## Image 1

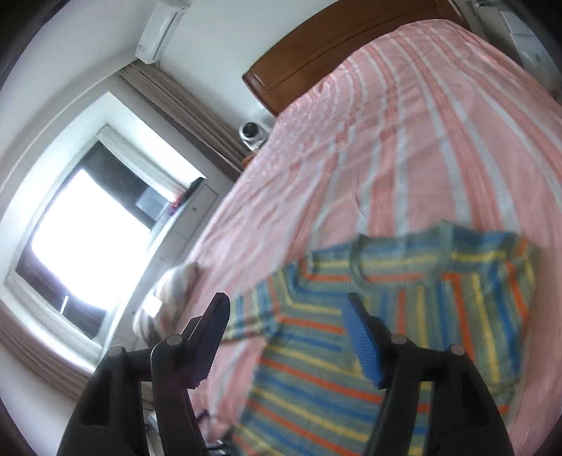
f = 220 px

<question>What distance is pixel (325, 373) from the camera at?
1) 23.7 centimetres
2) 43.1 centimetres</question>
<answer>1) 23.7 centimetres</answer>
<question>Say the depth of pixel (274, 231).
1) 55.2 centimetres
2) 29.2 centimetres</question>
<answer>1) 55.2 centimetres</answer>
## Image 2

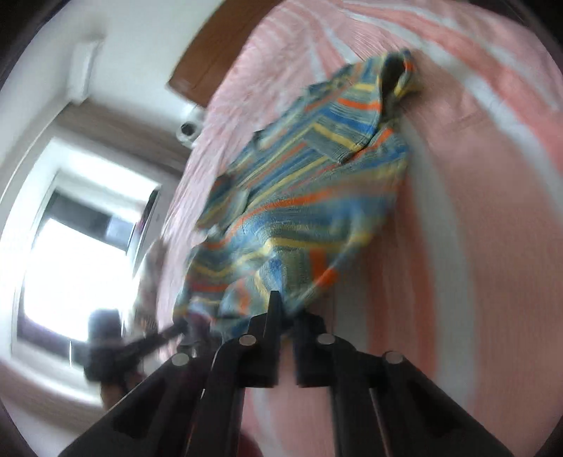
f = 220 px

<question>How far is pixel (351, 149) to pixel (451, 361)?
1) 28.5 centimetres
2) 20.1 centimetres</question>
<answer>2) 20.1 centimetres</answer>
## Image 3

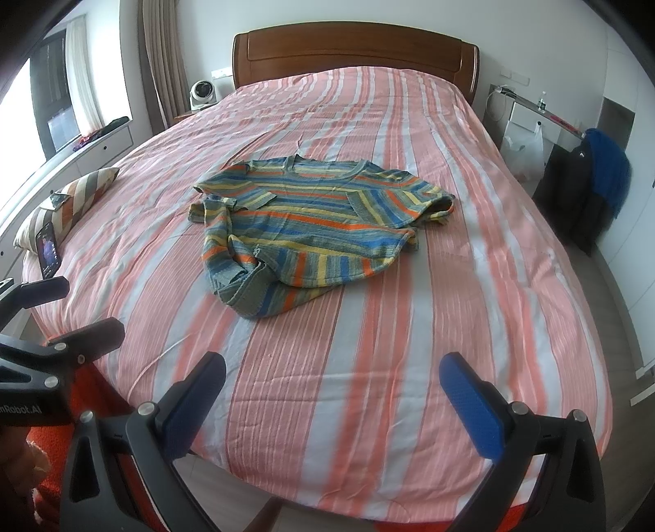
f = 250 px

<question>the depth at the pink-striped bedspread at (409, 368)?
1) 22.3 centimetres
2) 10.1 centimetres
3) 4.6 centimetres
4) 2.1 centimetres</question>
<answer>1) 22.3 centimetres</answer>
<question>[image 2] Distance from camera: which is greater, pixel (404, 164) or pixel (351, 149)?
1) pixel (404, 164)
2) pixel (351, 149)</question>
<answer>2) pixel (351, 149)</answer>
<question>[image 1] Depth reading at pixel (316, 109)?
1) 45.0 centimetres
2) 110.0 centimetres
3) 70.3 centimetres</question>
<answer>2) 110.0 centimetres</answer>
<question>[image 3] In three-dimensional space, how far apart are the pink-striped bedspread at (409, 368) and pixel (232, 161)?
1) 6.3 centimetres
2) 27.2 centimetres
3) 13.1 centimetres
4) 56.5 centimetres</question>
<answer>4) 56.5 centimetres</answer>
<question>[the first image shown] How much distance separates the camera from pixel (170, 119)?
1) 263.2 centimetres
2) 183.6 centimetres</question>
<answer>2) 183.6 centimetres</answer>
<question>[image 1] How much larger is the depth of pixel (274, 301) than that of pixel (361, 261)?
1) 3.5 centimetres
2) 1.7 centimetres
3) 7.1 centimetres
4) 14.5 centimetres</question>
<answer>3) 7.1 centimetres</answer>
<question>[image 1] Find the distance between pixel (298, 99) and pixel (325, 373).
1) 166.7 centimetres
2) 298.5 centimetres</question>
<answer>1) 166.7 centimetres</answer>
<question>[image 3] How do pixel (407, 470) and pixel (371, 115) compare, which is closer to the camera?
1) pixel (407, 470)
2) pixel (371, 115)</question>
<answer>1) pixel (407, 470)</answer>
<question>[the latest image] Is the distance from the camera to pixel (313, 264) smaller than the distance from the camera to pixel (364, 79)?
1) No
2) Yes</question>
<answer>2) Yes</answer>
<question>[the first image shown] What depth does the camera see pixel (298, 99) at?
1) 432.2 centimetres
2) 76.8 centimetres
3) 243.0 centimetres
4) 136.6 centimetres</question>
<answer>4) 136.6 centimetres</answer>
